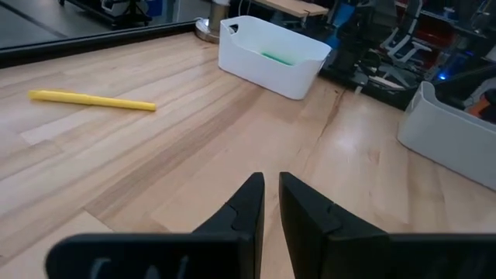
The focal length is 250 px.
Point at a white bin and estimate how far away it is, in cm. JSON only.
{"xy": [260, 38], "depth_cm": 54.2}
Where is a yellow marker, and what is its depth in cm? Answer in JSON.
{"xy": [47, 95], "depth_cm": 28.9}
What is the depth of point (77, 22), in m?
2.508
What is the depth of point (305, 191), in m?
0.085
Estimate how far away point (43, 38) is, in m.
2.074
